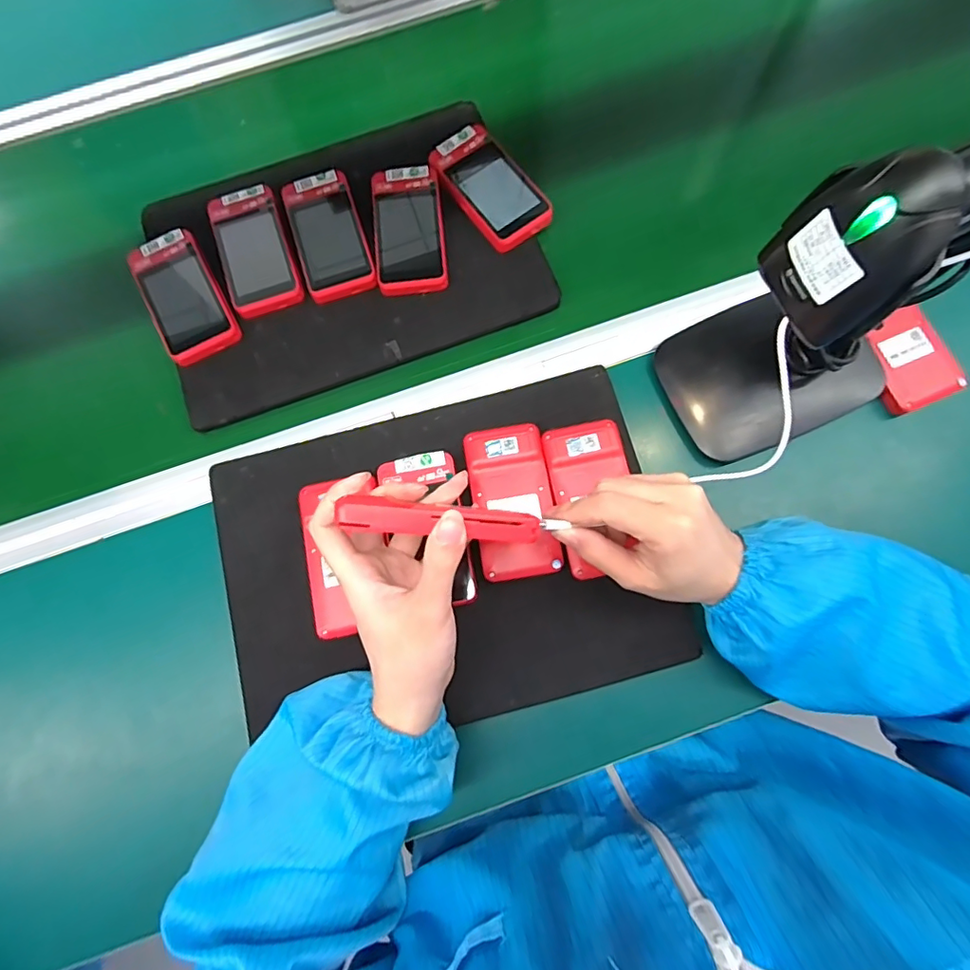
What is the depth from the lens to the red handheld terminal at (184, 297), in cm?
47.5
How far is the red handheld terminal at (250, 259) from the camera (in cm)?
48.5
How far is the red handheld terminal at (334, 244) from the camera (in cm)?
48.6
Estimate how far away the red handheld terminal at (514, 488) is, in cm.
41.6
